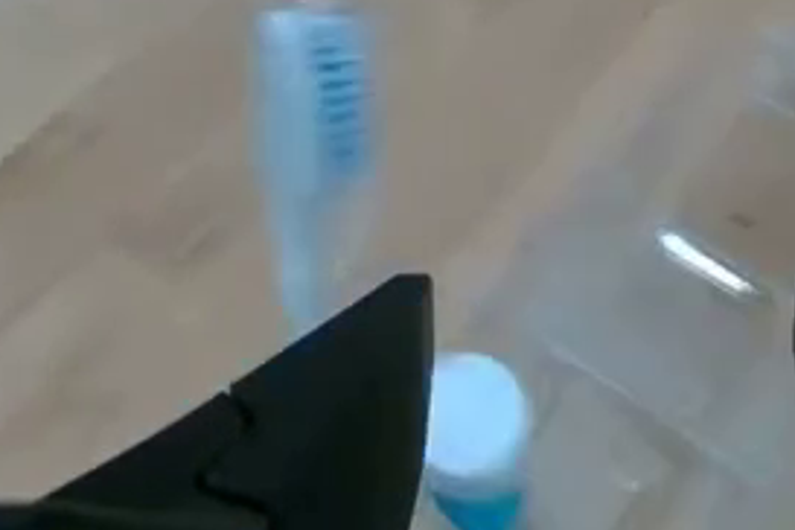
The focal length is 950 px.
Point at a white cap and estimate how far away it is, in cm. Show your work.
Position in the image: (479, 420)
Endpoints: (473, 495), (485, 355)
Size in pixels = sqrt((485 - 473)^2 + (495 - 355)^2) = 141 px
Actual size: about 2.5 cm
Distance from the camera = focal length * actual size / size in pixels = 950 * 2.5 / 141 = 16.8 cm
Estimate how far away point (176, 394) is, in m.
0.269
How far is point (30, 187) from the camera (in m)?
0.301
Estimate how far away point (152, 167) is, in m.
0.306
